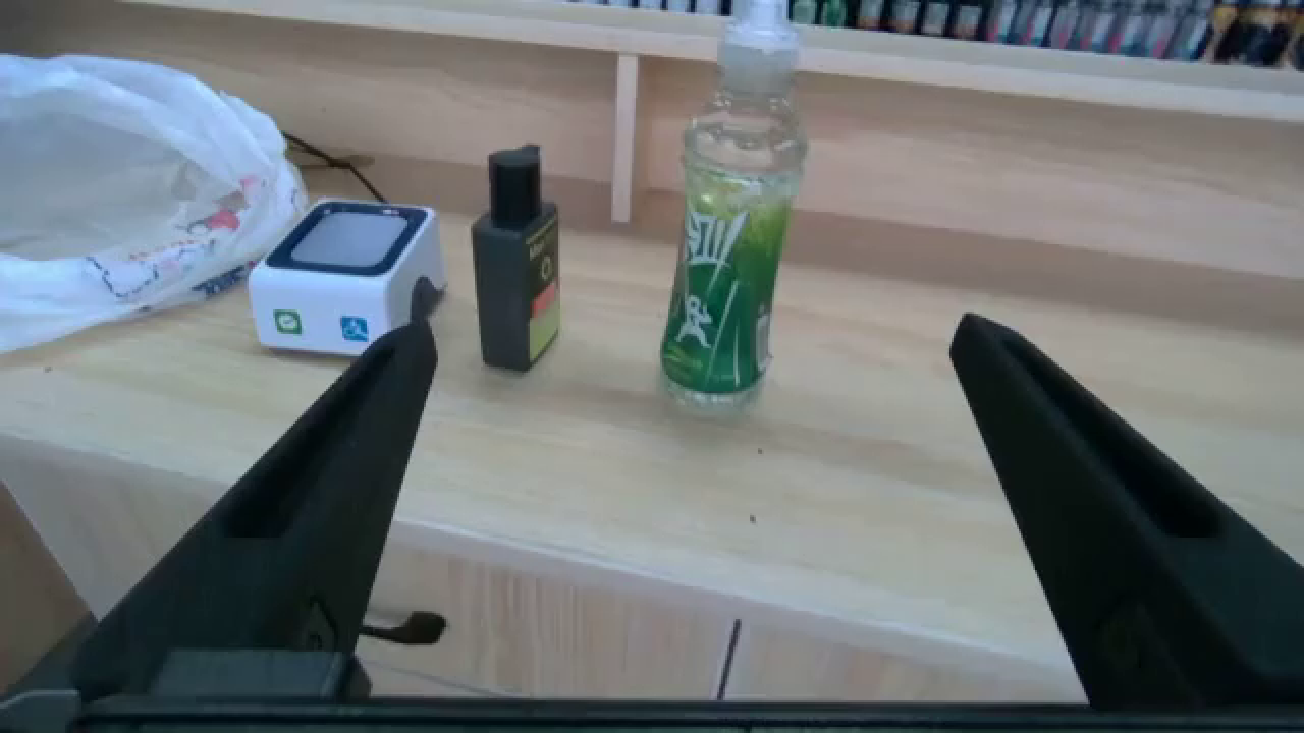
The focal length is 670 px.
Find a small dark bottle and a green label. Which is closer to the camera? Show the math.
Small dark bottle: pixel (516, 265), depth: about 40.9 cm
Green label: pixel (728, 233), depth: about 35.2 cm
Depths: 35.2 < 40.9
Answer: green label
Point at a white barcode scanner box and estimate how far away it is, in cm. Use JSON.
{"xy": [349, 275], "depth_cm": 43.3}
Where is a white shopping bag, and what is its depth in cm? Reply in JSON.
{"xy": [123, 184], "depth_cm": 63.4}
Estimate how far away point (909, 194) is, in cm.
68.1
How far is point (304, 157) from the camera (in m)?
0.773
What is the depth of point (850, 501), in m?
0.381
